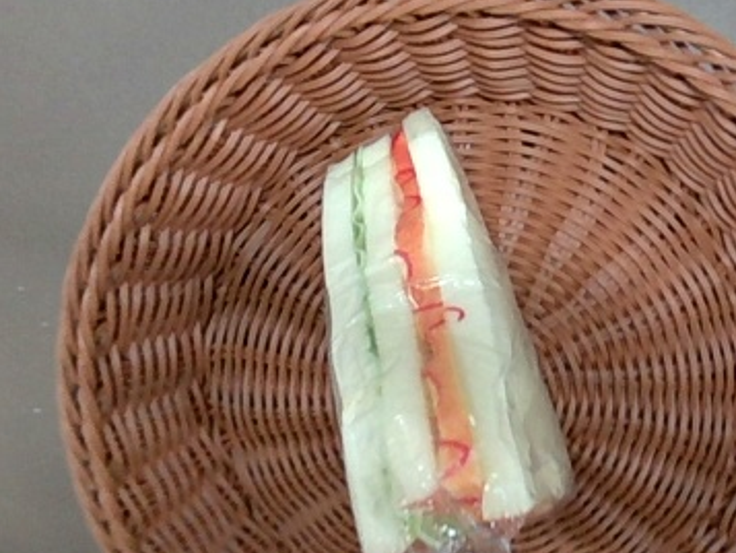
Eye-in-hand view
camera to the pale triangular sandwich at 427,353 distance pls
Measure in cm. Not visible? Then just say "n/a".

22.1 centimetres

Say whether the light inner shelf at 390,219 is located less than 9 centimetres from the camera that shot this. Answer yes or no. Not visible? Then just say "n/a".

n/a

